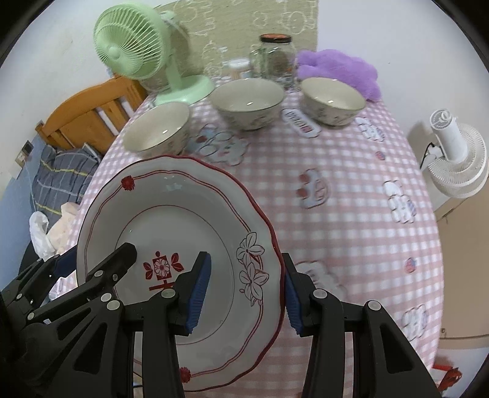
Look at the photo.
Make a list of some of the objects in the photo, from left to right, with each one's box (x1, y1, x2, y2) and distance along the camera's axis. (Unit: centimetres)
1. white bowl: [123, 102, 190, 157]; 30.5 cm
2. white bowl: [209, 78, 285, 130]; 31.6 cm
3. small white-lidded jar: [228, 58, 252, 80]; 35.2 cm
4. glass jar: [250, 34, 296, 88]; 31.9 cm
5. purple plush cushion: [297, 49, 381, 101]; 29.7 cm
6. white bowl: [301, 77, 366, 126]; 30.3 cm

